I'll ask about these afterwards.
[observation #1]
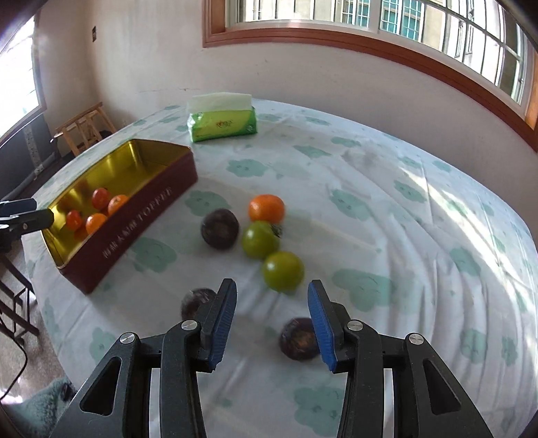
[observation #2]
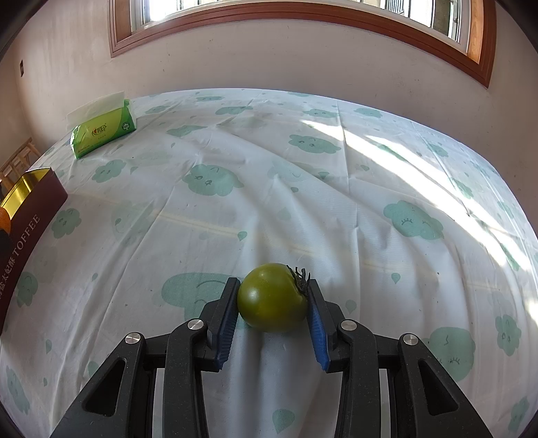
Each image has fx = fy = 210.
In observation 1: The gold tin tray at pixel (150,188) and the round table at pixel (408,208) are 13.9 in apart.
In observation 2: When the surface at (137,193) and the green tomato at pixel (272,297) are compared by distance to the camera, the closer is the green tomato at pixel (272,297).
